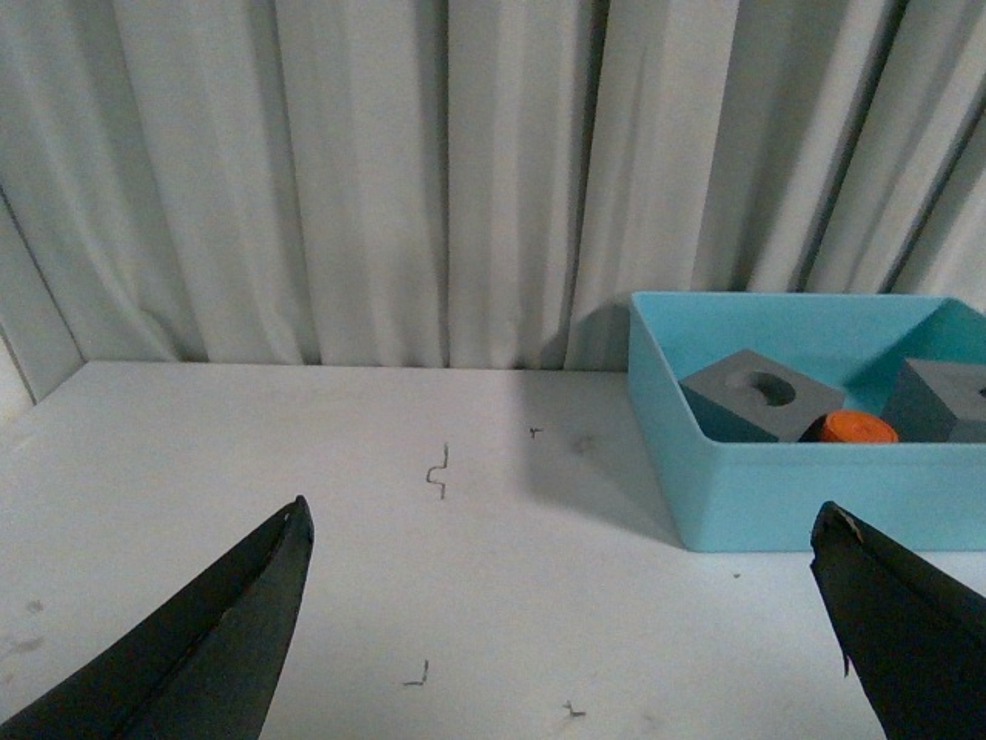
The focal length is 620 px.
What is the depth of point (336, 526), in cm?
45.9
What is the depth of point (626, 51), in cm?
46.2
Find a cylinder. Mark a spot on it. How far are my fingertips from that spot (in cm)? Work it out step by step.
Where the fingertips would meet: pixel (546, 508), depth ≈ 10.2 cm
Cylinder: pixel (858, 430), depth ≈ 42.7 cm
Forward = object depth − fingertip depth = 42.7 − 10.2 = 32.5 cm
Right of the fingertips ≈ 24.8 cm
Down from the fingertips ≈ 1.5 cm
Distance = √(forward² + right² + down²) = √(32.5² + 24.8² + 1.5²) = 40.9 cm
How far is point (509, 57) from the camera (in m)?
0.470
